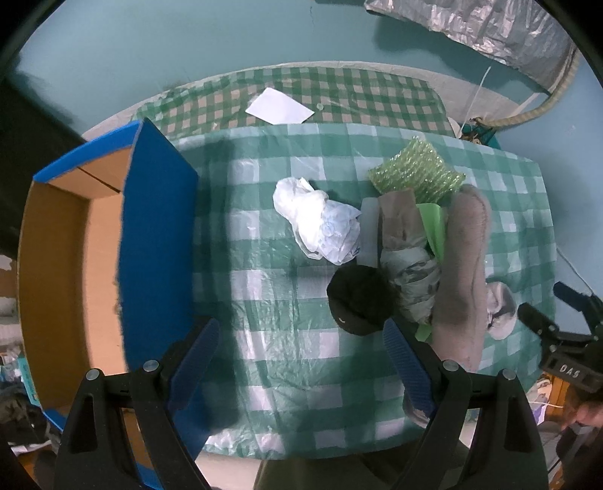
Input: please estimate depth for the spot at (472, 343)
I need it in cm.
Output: 13.0 cm
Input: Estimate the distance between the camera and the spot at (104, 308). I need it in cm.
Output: 20.9 cm
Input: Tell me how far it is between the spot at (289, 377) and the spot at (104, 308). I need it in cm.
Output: 24.4 cm
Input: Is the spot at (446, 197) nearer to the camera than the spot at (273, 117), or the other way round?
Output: the spot at (446, 197)
